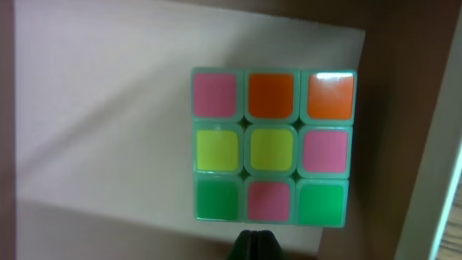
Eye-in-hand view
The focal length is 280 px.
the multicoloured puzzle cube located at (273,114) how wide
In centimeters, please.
approx. 5.3 centimeters
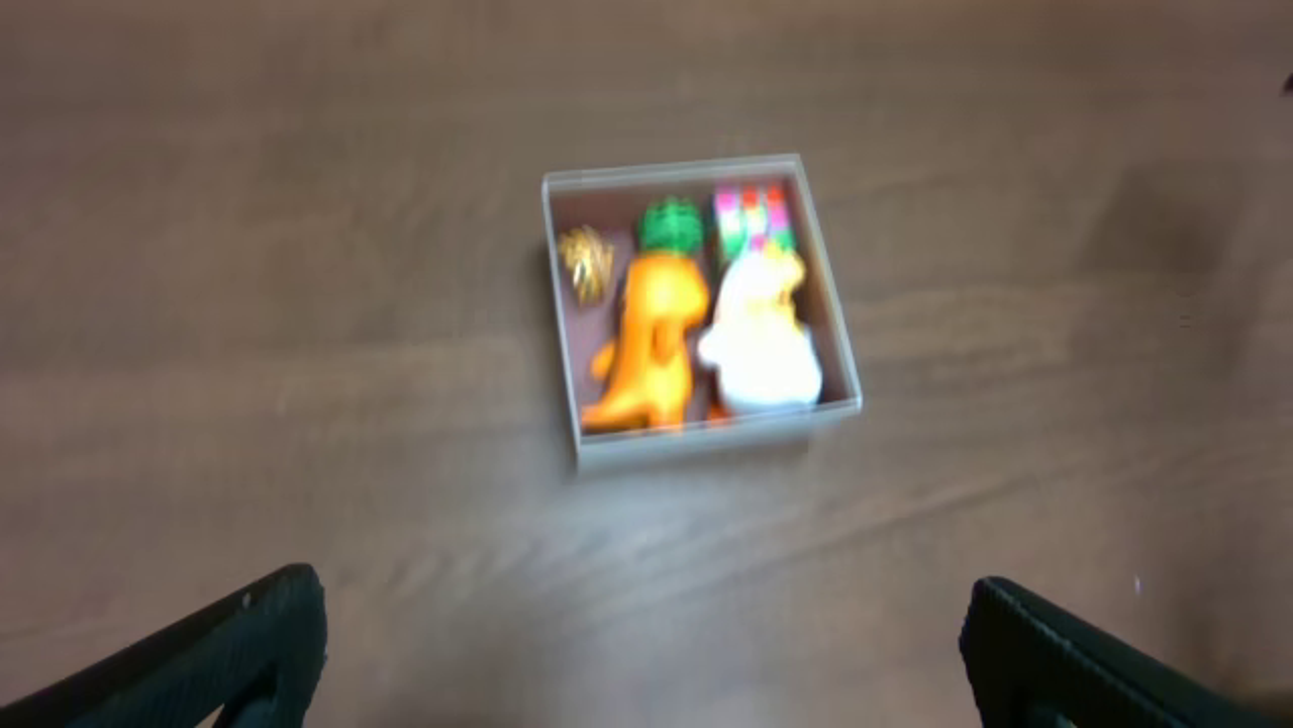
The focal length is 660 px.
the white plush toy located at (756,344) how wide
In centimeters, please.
approx. 7.0 centimeters
